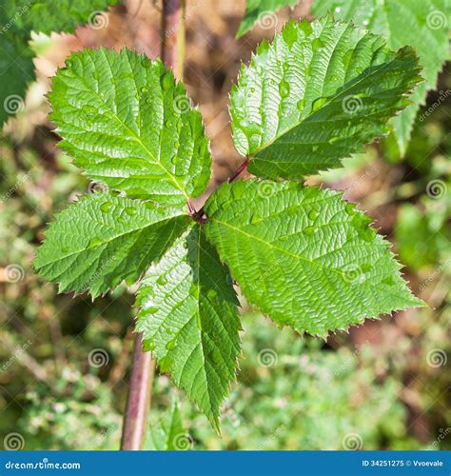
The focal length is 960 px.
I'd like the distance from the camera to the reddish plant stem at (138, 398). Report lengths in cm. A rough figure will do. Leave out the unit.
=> 32
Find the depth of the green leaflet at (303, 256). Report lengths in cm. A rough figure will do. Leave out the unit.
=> 31
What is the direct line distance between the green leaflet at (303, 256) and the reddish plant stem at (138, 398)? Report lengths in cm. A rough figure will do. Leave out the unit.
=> 7
